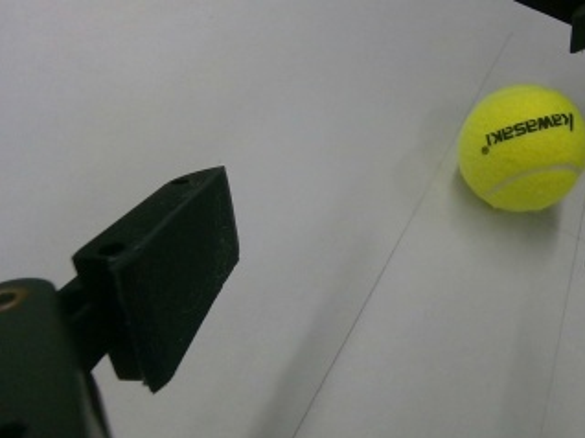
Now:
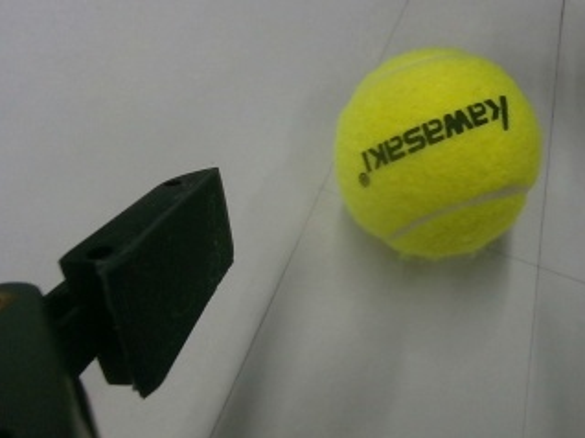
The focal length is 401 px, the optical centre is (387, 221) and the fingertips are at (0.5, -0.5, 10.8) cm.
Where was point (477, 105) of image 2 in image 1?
[556, 115]
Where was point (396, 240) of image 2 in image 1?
[495, 191]
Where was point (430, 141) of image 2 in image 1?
[529, 131]
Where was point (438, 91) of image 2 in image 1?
[535, 105]
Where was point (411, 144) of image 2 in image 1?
[517, 131]
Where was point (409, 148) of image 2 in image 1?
[516, 133]
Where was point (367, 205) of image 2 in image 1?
[483, 166]
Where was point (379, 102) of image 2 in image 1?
[499, 108]
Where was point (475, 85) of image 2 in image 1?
[556, 104]
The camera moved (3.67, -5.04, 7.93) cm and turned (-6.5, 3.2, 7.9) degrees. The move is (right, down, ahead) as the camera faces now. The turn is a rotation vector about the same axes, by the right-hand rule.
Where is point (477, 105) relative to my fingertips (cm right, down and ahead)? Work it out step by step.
Match in image 1: (556, 115)
Lens distortion: small
Corrected for the turn = (556, 115) rotated by (6.5, -3.2, -7.9) degrees = (517, 46)
Parallax in y = 46 - 105 = -59 px
Pixels from centre = 46 - 221 = -175 px
Depth = (focal length · move down - pixels from centre · move ahead) / parallax = (401 · (-5.04) - (-175) · 7.93) / (-59) = (-2021.04 - (-1387.75)) / (-59) = -633.29 / (-59) = 10.7 cm
Right of the camera = (x - centre x) · depth / focal length = (477 - 387) · 10.7 / 401 = 2.4 cm
Down from the camera = (y - centre y) · depth / focal length = (105 - 221) · 10.7 / 401 = -3.1 cm
From the fingertips = (right, down, depth) - fingertips = (2.4, -3.1, 10.7) - (0.5, -0.5, 10.8) = (1.9, -2.6, -0.1) cm
Would closing now pinch that exact spot? no
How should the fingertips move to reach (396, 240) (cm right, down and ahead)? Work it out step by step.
Match in image 1: (495, 191)
Lens distortion: small
Corrected for the turn = (495, 191) rotated by (6.5, -3.2, -7.9) degrees = (465, 132)
Parallax in y = 132 - 240 = -108 px
Pixels from centre = 132 - 221 = -89 px
Depth = (focal length · move down - pixels from centre · move ahead) / parallax = (401 · (-5.04) - (-89) · 7.93) / (-108) = (-2021.04 - (-705.77)) / (-108) = -1315.27 / (-108) = 12.2 cm
Right of the camera = (x - centre x) · depth / focal length = (396 - 387) · 12.2 / 401 = 0.3 cm
Down from the camera = (y - centre y) · depth / focal length = (240 - 221) · 12.2 / 401 = 0.6 cm
From the fingertips = (right, down, depth) - fingertips = (0.3, 0.6, 12.2) - (0.5, -0.5, 10.8) = (-0.2, 1.1, 1.4) cm
Would closing now pinch that exact spot? maybe
